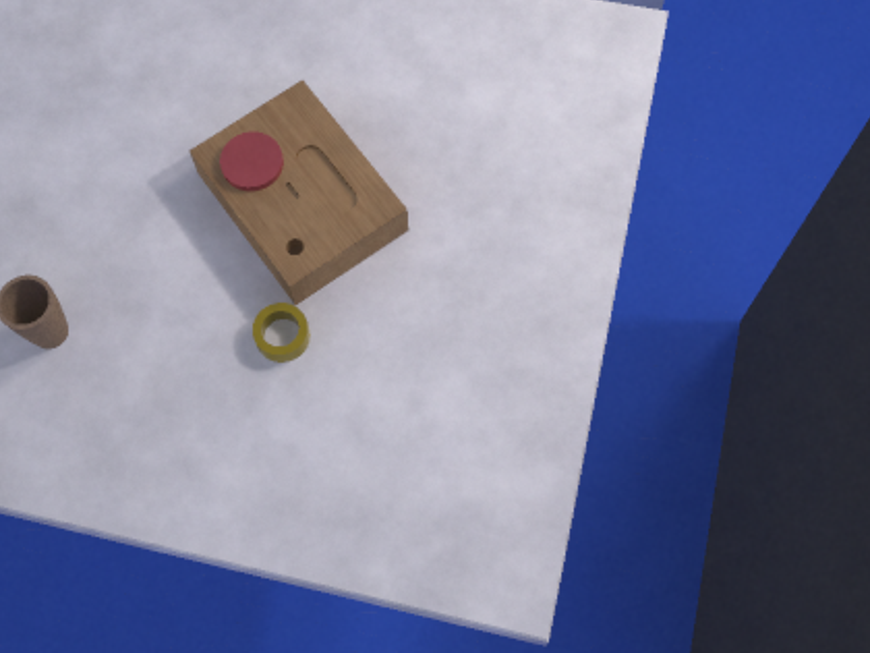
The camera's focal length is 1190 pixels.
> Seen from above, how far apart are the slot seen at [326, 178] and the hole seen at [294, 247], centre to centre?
approximately 2.7 inches
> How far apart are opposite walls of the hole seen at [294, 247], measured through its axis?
approximately 0.6 inches
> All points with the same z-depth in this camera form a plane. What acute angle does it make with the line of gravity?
approximately 69 degrees
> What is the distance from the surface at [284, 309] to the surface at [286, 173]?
approximately 4.7 inches
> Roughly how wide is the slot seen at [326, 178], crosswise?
approximately 1.0 inches
